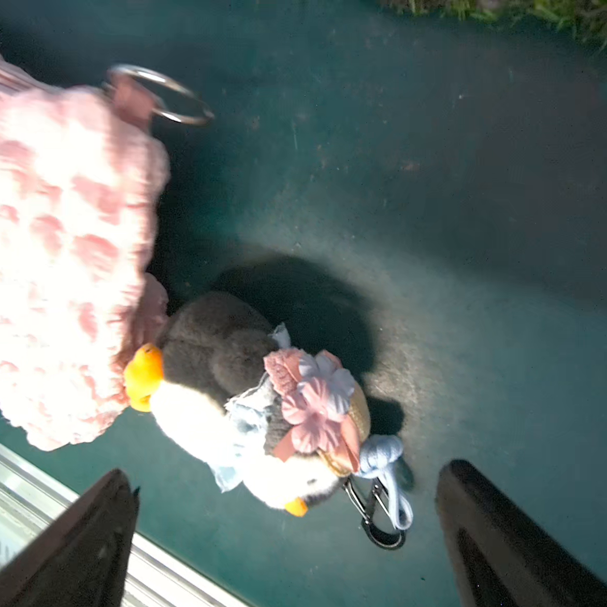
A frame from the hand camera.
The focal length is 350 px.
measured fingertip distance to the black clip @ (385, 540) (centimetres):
14.5
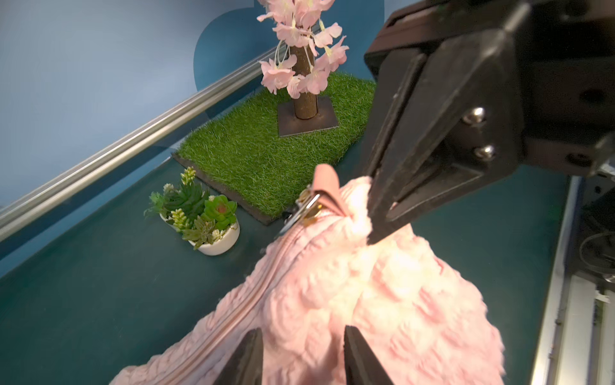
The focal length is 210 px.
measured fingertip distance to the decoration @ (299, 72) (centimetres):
27.5
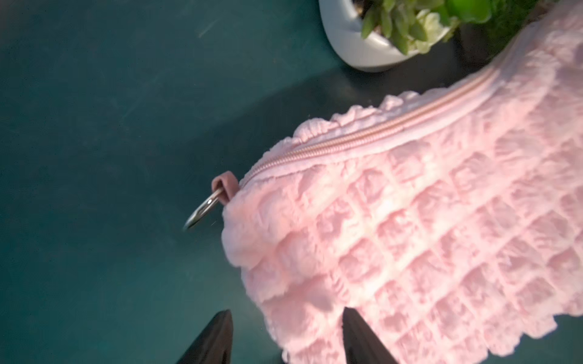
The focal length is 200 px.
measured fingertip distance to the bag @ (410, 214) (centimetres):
7.9
